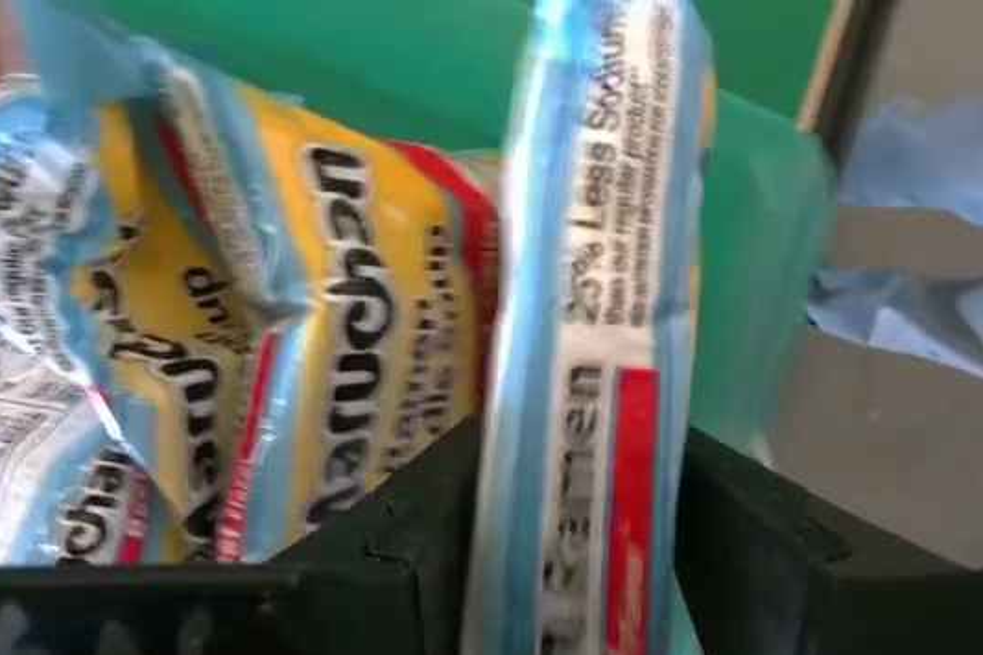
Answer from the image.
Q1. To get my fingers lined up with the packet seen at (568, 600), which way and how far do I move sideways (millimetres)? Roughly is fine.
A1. 3 millimeters to the left

